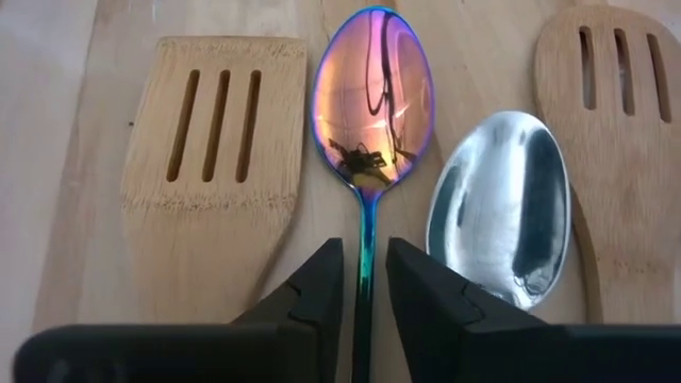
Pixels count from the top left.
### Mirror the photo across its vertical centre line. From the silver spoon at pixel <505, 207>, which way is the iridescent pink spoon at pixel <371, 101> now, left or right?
right

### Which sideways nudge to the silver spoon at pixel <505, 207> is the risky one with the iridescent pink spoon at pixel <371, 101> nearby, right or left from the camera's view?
left

